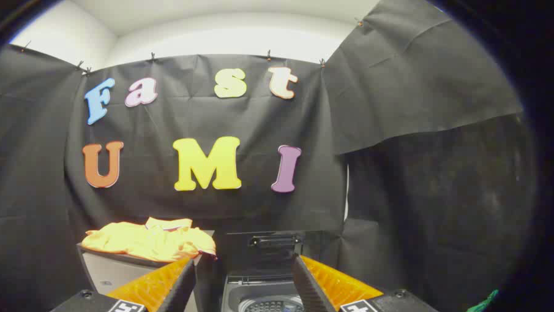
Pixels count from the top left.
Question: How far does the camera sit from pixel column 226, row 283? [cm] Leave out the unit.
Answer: 54

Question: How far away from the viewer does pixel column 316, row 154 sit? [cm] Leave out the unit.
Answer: 112

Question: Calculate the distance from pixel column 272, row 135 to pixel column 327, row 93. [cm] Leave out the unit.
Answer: 50

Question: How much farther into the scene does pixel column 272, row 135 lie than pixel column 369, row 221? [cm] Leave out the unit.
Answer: 20

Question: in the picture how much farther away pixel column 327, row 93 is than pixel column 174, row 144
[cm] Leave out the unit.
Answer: 25

